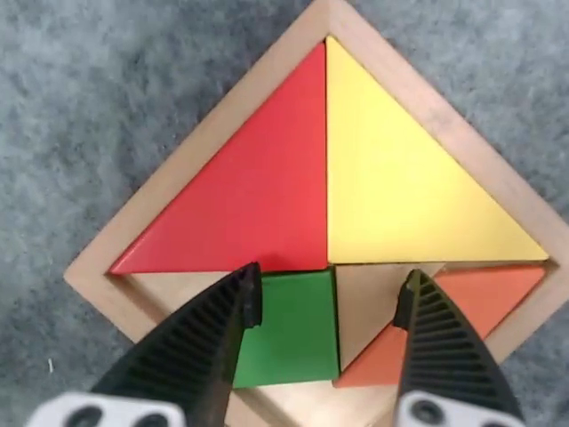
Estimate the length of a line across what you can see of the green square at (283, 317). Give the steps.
Real size ≈ 3.6 cm
Opposite edges: (281, 273), (287, 382)
Size in pixels = sqrt((287 - 281)^2 + (382 - 273)^2) = 109 px
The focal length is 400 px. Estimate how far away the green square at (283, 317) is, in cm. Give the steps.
Distance from the camera = focal length * real size / size in pixels = 400 * 3.6 / 109 = 13.2 cm
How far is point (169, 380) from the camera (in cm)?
8.2
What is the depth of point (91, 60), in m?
0.13
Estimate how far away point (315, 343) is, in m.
0.13
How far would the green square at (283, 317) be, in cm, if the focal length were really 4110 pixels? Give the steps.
Distance from the camera = focal length * real size / size in pixels = 4110 * 3.6 / 109 = 135.7 cm
